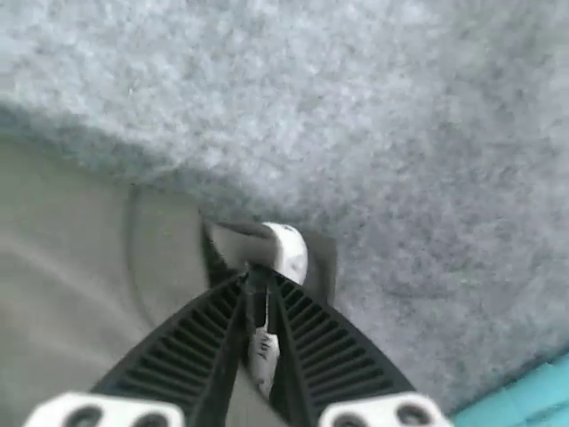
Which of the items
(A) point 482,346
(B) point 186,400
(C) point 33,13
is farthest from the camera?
(A) point 482,346

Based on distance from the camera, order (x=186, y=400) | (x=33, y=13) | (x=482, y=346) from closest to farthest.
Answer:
(x=186, y=400), (x=33, y=13), (x=482, y=346)

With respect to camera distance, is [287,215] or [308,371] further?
[287,215]

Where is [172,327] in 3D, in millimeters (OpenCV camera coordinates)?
(-26, 28, 97)

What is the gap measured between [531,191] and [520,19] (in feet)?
0.19

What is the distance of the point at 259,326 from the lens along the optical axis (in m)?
0.12

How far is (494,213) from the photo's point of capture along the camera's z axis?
0.476 feet

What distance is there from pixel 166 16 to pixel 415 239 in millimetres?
110

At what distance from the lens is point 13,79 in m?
0.12

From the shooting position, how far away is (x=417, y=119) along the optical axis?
0.443ft

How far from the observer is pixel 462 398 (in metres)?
0.16

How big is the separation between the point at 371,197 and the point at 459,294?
0.170ft

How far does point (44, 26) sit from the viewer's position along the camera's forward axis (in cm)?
11.9

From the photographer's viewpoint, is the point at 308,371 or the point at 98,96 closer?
the point at 308,371

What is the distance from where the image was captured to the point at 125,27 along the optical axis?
0.12 metres

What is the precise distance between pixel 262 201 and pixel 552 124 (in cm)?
10.4

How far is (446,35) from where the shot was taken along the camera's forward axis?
0.13 meters

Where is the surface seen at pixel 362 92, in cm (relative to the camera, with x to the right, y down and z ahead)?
(2.6, -3.8, 13.2)

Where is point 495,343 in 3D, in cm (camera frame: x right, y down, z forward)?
(8.4, 5.2, 15.8)

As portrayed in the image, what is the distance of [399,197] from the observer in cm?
14.1

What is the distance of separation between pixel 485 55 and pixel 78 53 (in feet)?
0.42

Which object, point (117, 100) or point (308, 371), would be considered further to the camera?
point (117, 100)

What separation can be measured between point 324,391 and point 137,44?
0.11 meters
